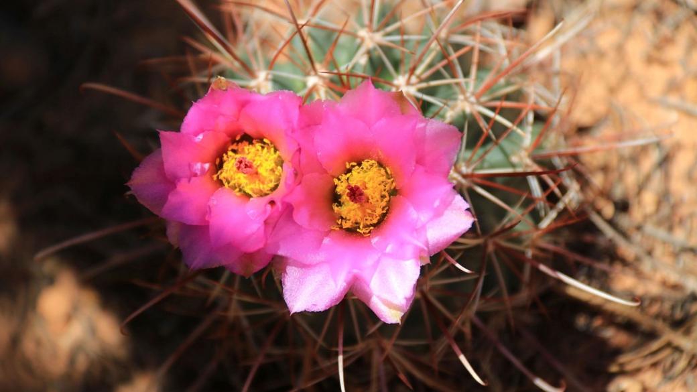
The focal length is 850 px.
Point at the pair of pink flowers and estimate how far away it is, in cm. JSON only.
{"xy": [309, 193], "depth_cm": 21.3}
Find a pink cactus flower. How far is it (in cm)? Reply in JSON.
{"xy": [367, 203], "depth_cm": 22.0}
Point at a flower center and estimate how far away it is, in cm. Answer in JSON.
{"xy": [362, 196], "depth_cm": 21.7}
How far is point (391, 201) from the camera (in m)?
0.220
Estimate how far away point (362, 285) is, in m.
0.209
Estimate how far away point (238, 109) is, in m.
0.219
